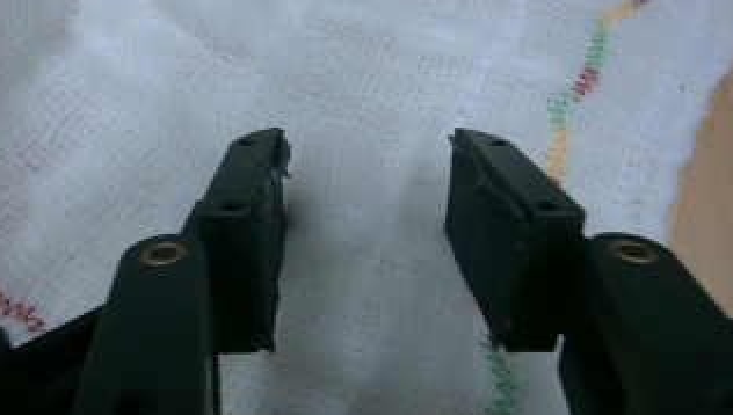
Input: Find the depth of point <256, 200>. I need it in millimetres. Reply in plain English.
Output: About 77 millimeters.
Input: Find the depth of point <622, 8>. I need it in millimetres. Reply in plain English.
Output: About 139 millimeters.
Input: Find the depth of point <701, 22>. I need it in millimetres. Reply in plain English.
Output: About 140 millimeters.
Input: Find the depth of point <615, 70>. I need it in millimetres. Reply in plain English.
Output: About 131 millimeters.
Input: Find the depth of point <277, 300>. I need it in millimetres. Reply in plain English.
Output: About 90 millimeters.
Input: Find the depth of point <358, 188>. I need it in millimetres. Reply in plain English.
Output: About 103 millimeters.
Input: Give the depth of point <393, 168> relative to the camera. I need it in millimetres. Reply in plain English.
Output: Approximately 105 millimeters.
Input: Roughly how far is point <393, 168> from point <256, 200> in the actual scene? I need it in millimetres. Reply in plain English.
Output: Somewhere around 36 millimeters.
